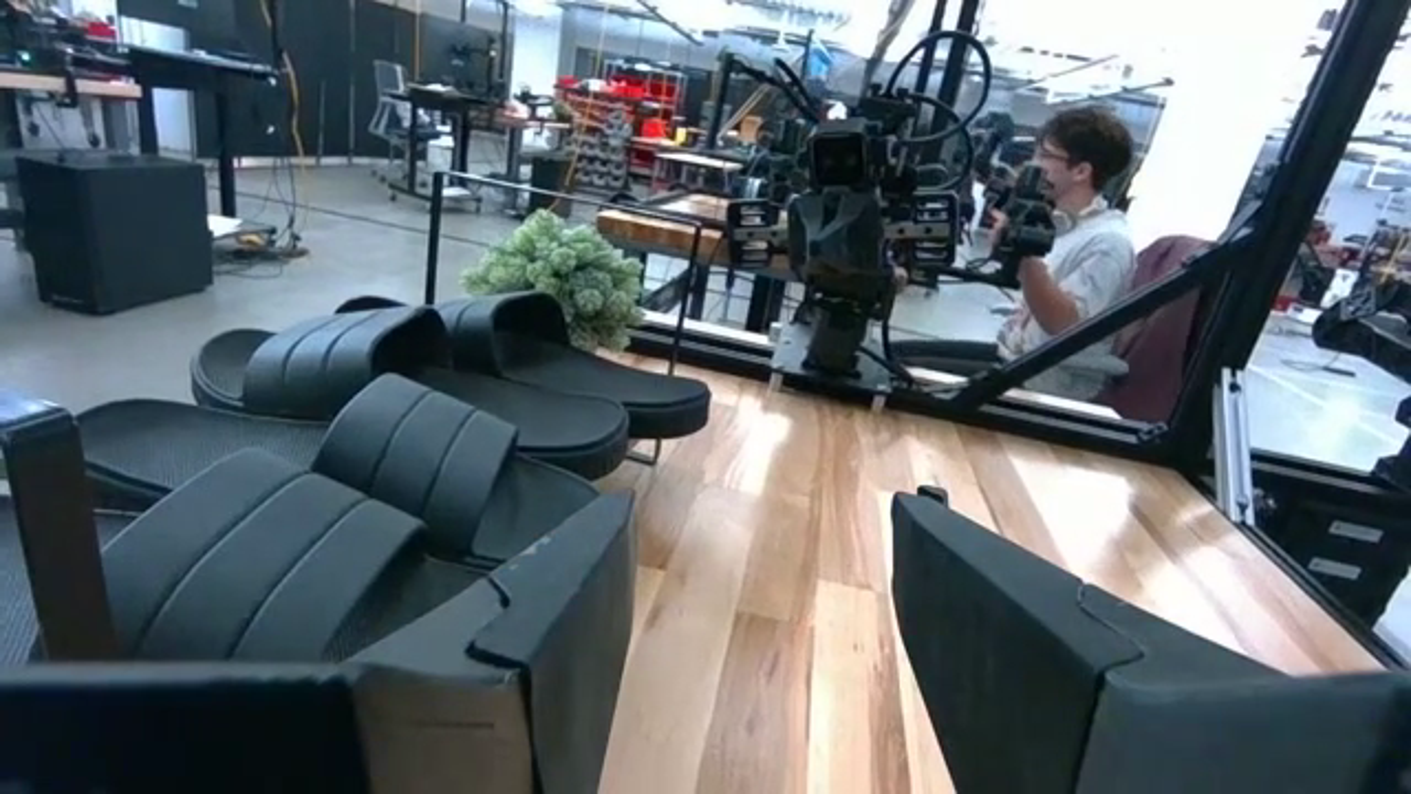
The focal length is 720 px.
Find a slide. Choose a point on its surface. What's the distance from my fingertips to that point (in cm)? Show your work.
Where the fingertips would meet: pixel (776, 528), depth ~ 11.0 cm
Slide: pixel (292, 373), depth ~ 37.5 cm
Ahead = object depth - fingertip depth = 37.5 - 11.0 = 26.5 cm
Right of the fingertips ~ -23.1 cm
Down from the fingertips ~ -3.5 cm
Total distance = sqrt(ahead**2 + right**2 + down**2) = sqrt(26.5**2 + (-23.1)**2 + (-3.5)**2) = 35.3 cm
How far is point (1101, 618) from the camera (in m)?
0.07
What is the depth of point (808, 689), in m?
0.35
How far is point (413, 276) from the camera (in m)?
3.92
